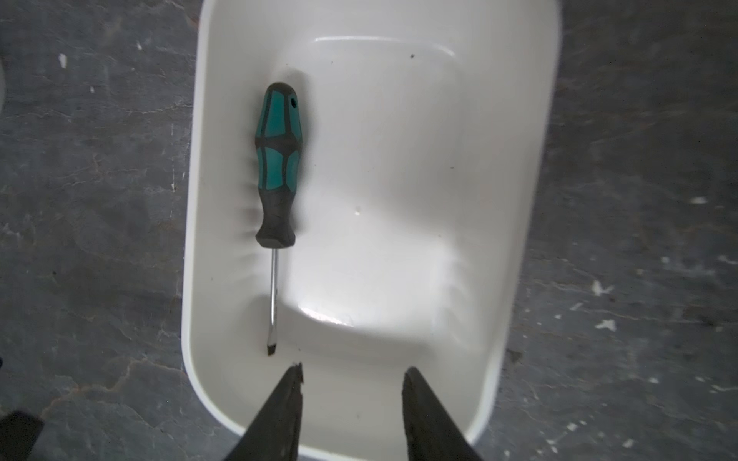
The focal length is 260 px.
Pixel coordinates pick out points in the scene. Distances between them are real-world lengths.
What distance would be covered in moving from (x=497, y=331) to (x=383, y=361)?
0.102m

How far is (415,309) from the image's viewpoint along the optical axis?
19.0 cm

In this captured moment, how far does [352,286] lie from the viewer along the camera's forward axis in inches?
7.63

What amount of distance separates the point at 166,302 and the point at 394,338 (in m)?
0.192

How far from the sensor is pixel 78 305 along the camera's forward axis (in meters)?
0.231

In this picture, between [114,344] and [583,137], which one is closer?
[583,137]

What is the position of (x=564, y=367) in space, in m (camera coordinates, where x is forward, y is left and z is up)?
(0.182, -0.147, -0.091)

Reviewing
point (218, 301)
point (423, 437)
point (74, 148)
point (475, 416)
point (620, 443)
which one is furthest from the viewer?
point (74, 148)

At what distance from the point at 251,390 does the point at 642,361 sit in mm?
261

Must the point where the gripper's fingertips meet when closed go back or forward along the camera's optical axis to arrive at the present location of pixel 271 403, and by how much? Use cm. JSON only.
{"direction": "back", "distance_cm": 2.3}

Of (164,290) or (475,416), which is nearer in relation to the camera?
(475,416)

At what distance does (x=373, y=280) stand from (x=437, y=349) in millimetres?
63

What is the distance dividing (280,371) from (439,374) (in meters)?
0.110

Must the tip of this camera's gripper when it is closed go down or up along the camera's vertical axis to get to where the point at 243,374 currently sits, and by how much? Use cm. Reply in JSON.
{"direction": "down", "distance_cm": 3.8}

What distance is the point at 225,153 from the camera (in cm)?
14.6

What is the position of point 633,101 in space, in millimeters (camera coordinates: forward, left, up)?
(161, -173, 75)

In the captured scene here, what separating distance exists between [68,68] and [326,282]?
0.865 ft

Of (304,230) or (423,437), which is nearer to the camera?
(423,437)

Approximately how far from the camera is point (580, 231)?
0.564ft

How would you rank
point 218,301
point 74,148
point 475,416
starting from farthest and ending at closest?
1. point 74,148
2. point 218,301
3. point 475,416

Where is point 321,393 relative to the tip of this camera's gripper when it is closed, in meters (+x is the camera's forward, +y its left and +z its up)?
(0.083, 0.023, -0.055)

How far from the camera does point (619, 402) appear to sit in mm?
179

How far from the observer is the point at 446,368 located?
6.43 inches

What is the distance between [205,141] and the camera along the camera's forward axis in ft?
0.429

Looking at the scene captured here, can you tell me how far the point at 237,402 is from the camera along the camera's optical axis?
0.155 metres

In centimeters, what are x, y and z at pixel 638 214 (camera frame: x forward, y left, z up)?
(16.7, -18.3, 0.9)

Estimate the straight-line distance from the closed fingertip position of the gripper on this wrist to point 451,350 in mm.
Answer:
94
